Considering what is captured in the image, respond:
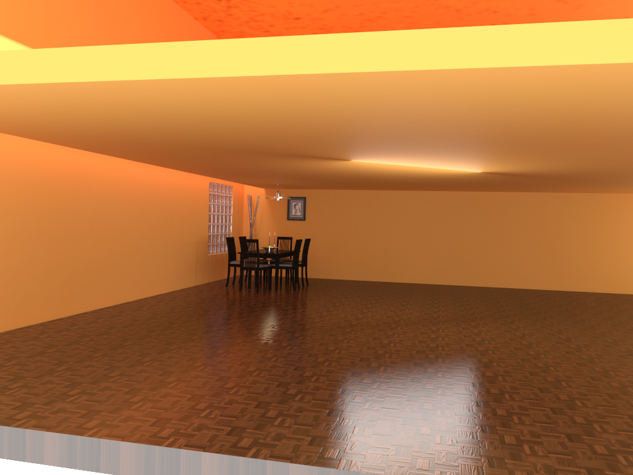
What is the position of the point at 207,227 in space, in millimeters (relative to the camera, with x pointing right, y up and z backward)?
(-1840, 172, -9247)

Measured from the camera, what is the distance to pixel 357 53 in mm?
2331

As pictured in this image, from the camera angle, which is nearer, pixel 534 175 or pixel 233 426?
pixel 233 426

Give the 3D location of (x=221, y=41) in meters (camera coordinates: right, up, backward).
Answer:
(-0.43, 0.88, -2.47)

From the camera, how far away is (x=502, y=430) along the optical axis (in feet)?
9.52

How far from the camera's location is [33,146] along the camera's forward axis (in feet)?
17.3

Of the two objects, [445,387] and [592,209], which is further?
[592,209]

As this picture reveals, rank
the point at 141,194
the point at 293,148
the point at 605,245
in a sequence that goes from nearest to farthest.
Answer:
the point at 293,148, the point at 141,194, the point at 605,245

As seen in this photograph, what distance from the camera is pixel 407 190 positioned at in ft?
32.9

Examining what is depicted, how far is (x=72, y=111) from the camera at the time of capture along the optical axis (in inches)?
133

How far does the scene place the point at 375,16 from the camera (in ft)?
27.0

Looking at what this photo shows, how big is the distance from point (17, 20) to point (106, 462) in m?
4.26

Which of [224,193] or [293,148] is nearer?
[293,148]

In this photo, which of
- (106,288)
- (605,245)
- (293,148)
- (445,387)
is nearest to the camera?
(445,387)

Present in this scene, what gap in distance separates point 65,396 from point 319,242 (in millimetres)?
7530

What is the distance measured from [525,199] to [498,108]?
7.29 meters

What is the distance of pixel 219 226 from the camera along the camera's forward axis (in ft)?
32.2

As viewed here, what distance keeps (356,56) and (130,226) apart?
5.32m

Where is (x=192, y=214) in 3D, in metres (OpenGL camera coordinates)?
(-1.96, 0.36, -8.69)

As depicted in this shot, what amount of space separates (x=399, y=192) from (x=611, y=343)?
18.0 ft

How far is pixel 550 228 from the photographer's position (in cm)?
964

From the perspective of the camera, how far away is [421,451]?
2.60m

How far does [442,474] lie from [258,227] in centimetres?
874
